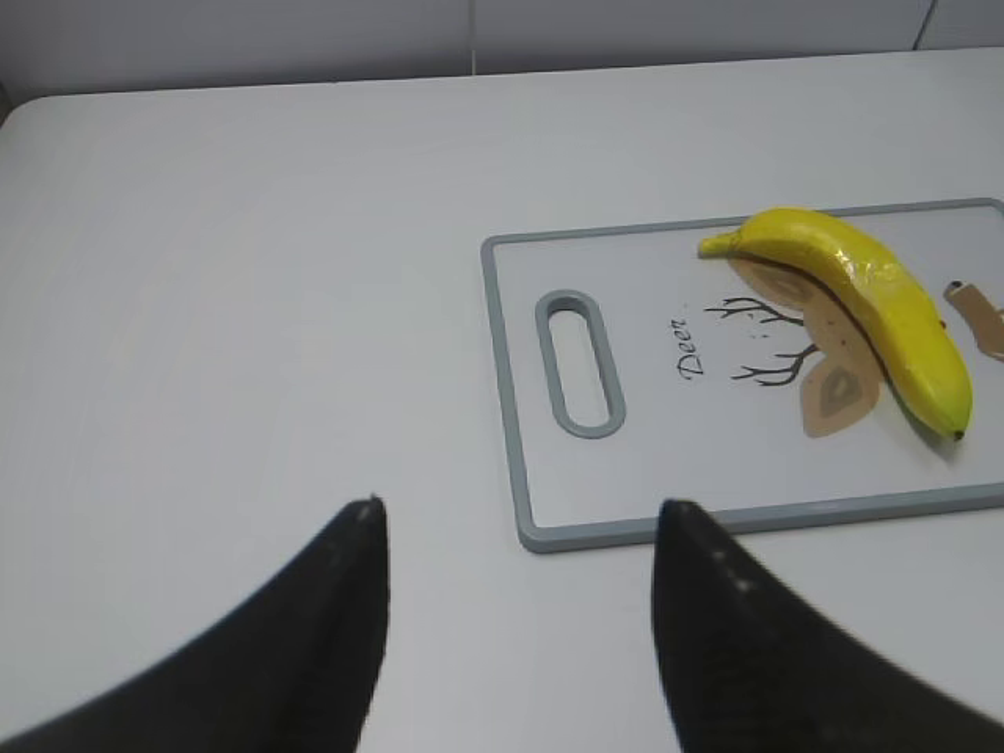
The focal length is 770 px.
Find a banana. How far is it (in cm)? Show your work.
Position in the image: (887, 301)
Opposite edges: (748, 218), (969, 383)
Apparent size = sqrt((969 - 748)^2 + (383 - 218)^2) = 276 px
Actual size: about 15.9 cm
Distance from the camera = focal length * actual size / apparent size = 770 * 15.9 / 276 = 44.4 cm
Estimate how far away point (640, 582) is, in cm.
36.3
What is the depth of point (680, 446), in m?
0.405
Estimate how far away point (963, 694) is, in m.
0.327
